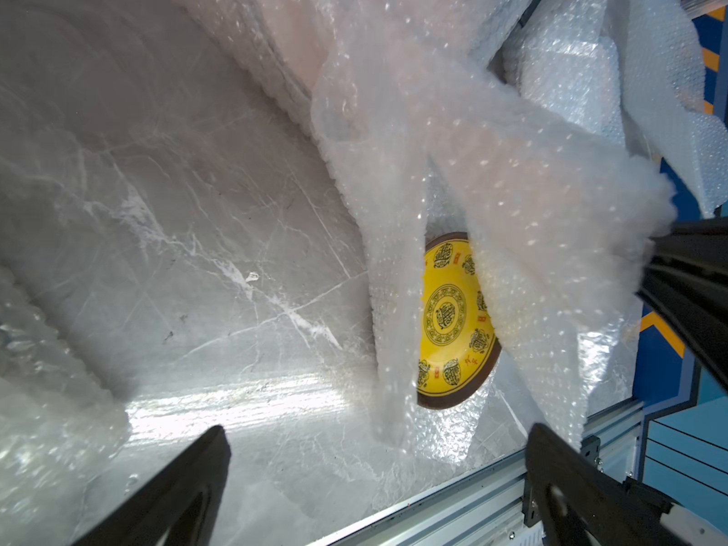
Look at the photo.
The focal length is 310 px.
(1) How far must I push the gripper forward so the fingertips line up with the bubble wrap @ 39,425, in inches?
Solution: The bubble wrap @ 39,425 is 0.6 in ahead.
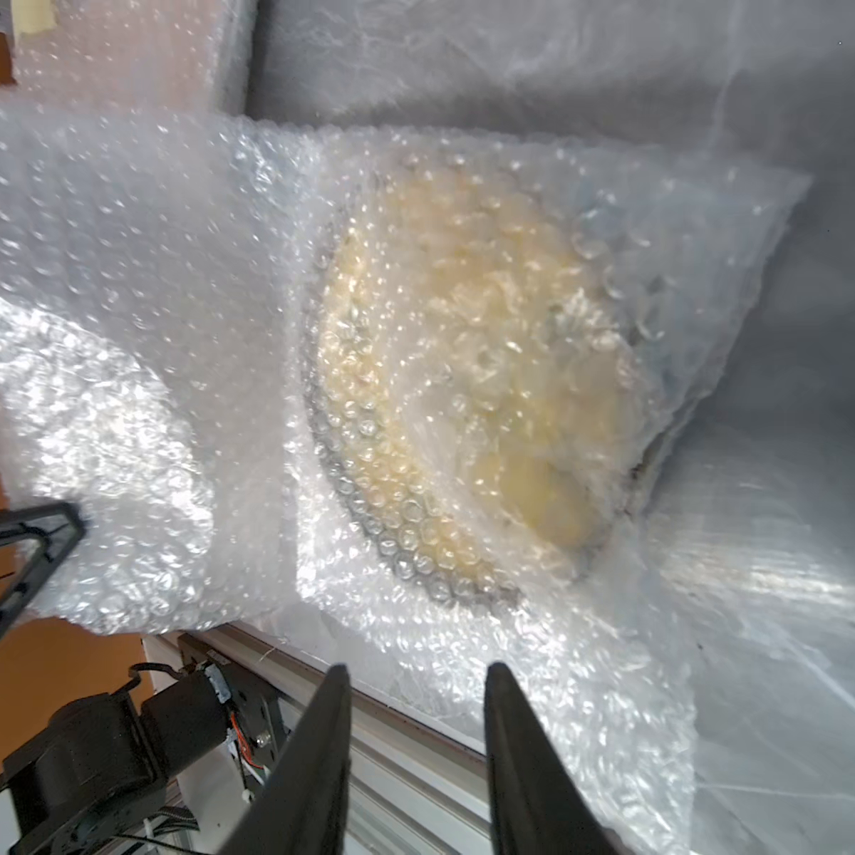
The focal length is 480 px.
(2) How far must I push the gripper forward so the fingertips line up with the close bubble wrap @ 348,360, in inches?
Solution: The close bubble wrap @ 348,360 is 4.7 in ahead.
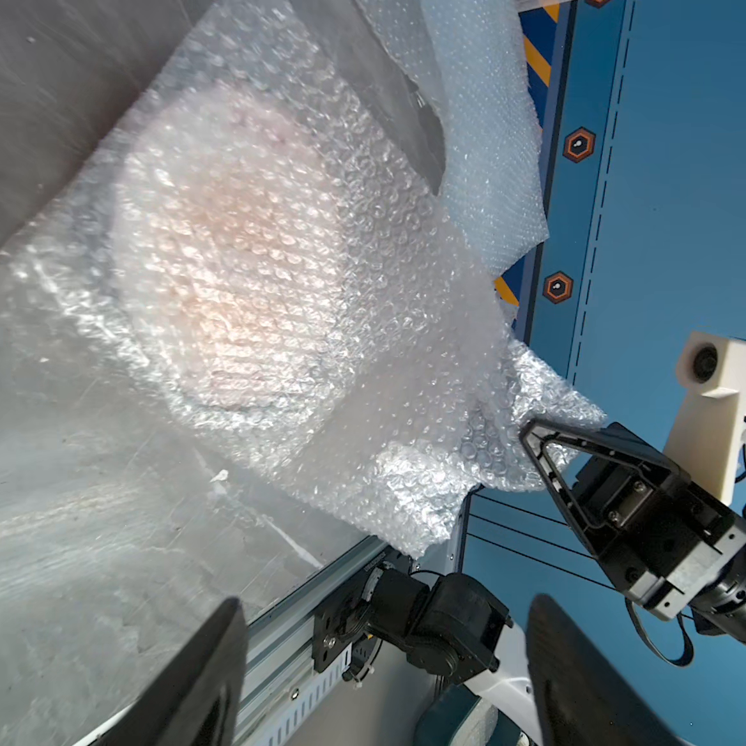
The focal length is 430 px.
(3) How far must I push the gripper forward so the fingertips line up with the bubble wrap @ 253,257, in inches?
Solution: The bubble wrap @ 253,257 is 6.3 in ahead.
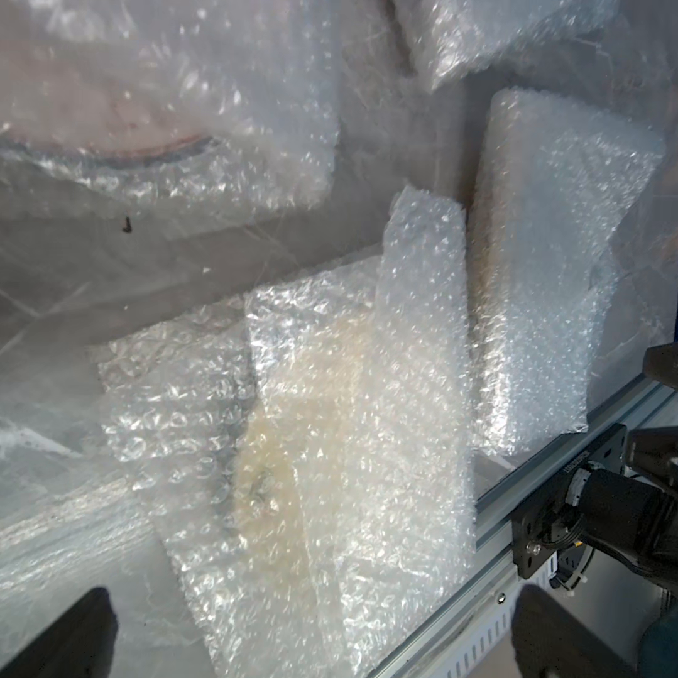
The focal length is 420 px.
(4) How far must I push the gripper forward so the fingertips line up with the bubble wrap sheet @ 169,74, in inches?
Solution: The bubble wrap sheet @ 169,74 is 2.5 in ahead.
